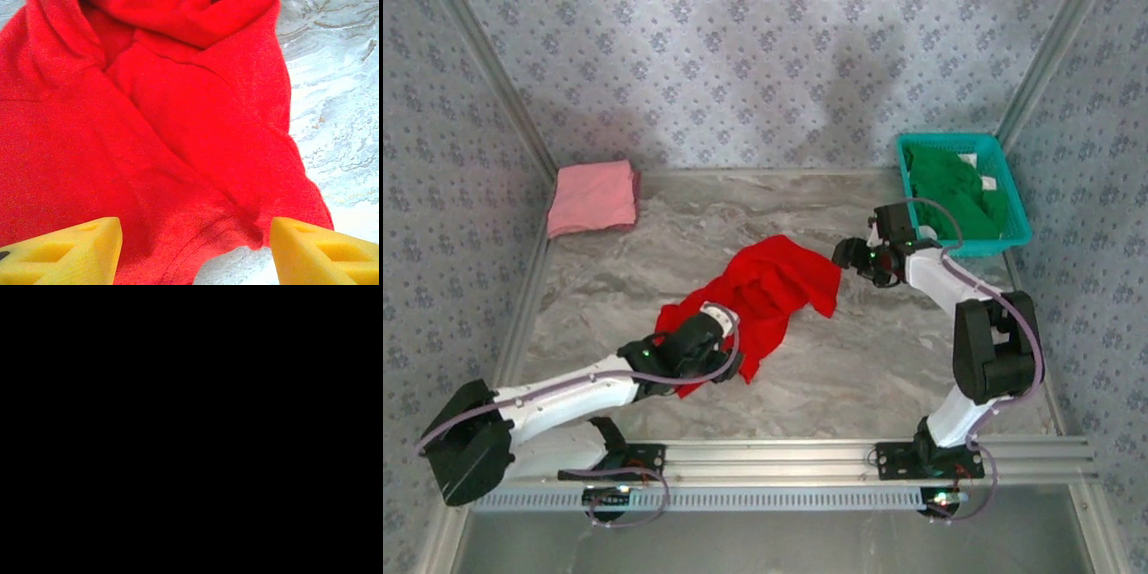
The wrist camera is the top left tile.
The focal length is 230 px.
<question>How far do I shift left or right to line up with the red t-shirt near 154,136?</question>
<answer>Left: 26 millimeters.</answer>
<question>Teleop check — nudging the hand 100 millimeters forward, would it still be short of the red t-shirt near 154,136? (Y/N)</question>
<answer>N.</answer>
